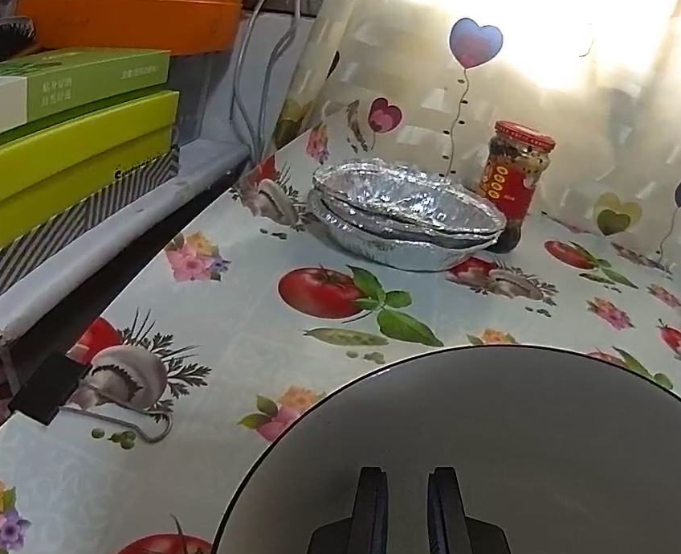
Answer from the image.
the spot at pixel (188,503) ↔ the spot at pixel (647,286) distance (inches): 23.3
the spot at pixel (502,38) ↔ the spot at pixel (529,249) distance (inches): 10.5
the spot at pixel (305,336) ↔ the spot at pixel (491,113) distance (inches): 16.8
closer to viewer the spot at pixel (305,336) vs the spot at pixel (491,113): spot at pixel (305,336)
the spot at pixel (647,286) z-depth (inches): 21.7
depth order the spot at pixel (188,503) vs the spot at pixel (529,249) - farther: spot at pixel (529,249)
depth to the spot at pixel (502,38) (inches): 21.1
